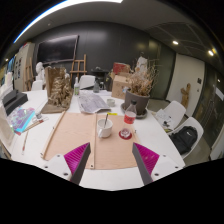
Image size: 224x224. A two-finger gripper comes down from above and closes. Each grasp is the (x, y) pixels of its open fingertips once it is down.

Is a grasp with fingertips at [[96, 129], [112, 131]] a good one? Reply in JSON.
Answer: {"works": true}

